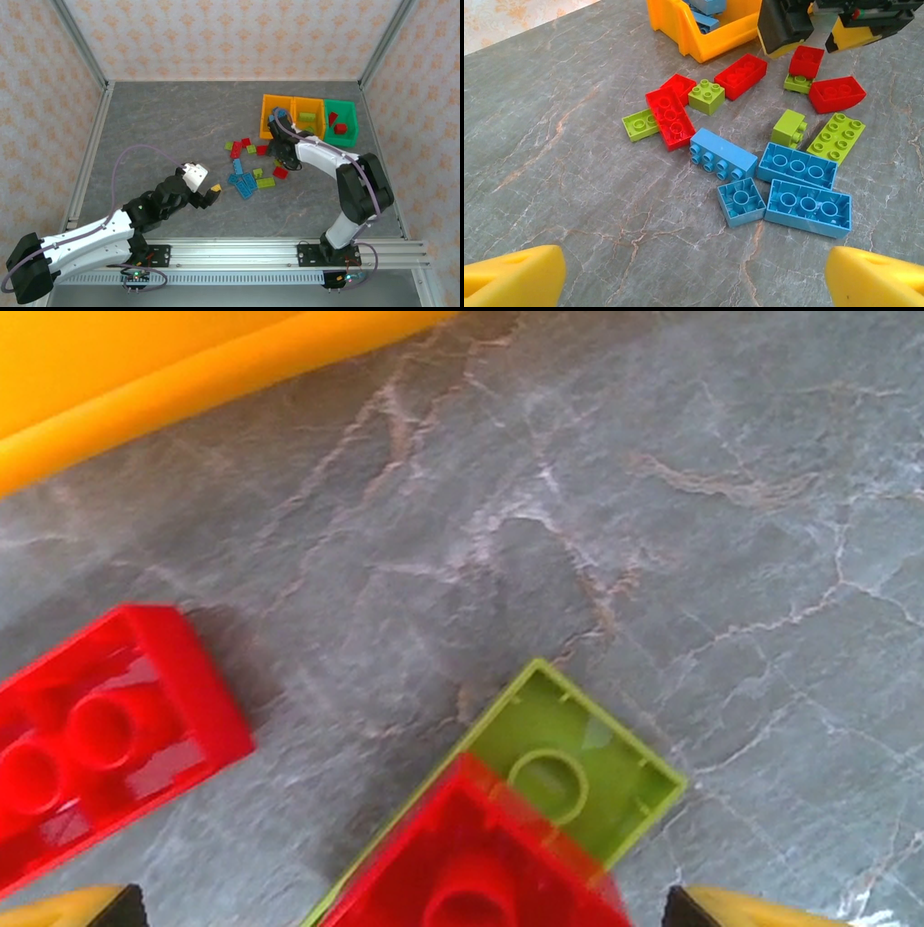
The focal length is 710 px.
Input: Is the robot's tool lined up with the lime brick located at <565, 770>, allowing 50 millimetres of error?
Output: Yes
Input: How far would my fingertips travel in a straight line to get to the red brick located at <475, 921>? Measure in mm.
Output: About 12 millimetres
